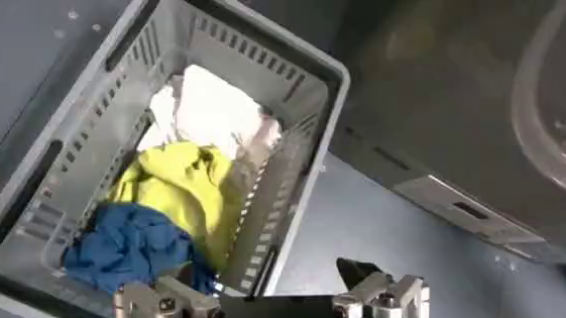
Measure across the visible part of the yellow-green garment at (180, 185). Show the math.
Physical size ≈ 18.0 cm
Edges: (137, 157), (236, 222)
Size in pixels = sqrt((236 - 137)^2 + (222 - 157)^2) = 118 px
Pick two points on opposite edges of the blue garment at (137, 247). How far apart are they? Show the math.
Physical size ≈ 17.4 cm
Edges: (70, 247), (193, 247)
Size in pixels = 193 - 70 = 123 px
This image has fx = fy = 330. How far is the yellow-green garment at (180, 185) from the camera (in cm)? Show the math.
Distance = focal length * physical size / size in pixels = 330 * 18.0 / 118 = 50.3 cm
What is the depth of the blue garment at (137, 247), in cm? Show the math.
Distance = focal length * physical size / size in pixels = 330 * 17.4 / 123 = 46.7 cm
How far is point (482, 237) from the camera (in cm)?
73.0
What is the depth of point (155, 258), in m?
0.476
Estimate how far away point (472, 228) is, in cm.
71.0
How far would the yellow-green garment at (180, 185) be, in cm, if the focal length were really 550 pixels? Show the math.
Distance = focal length * physical size / size in pixels = 550 * 18.0 / 118 = 83.9 cm
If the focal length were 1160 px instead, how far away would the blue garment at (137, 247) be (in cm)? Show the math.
Distance = focal length * physical size / size in pixels = 1160 * 17.4 / 123 = 164.1 cm
